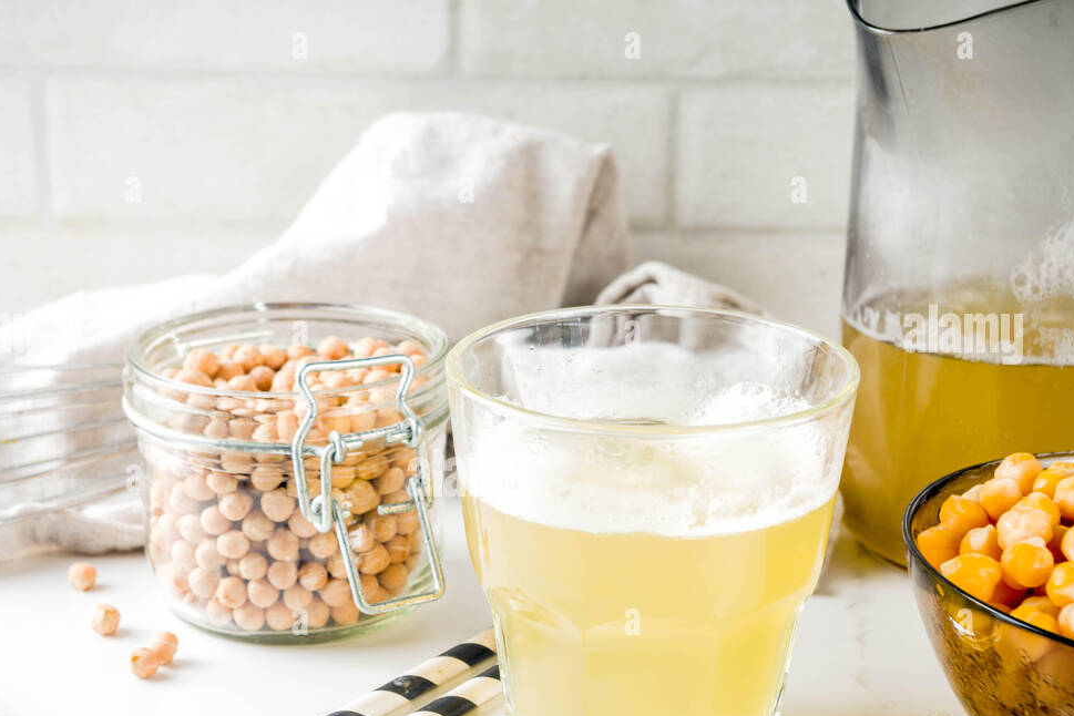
1. how wide the glass jar with dried chickpea at (x=274, y=456) is? Reply in plain English.
I'd estimate 7.9 cm.
2. How far back from the lens is the glass jar with dried chickpea at (x=274, y=456)? Reply in plain English.
About 47.3 cm.
3. Does the metal clasp on jar at (x=341, y=451) have a width larger than 1.2 cm?
Yep.
4. Give the depth of the black and white striped straw at (x=357, y=714) relative to the camera. Reply in plain English.
Roughly 45.2 cm from the viewpoint.
5. Which is closer to where the photo was taken from, the metal whisk at (x=1, y=445) or the glass of pale yellow liquid at (x=646, y=537)? Reply in plain English.
Looks like the glass of pale yellow liquid.
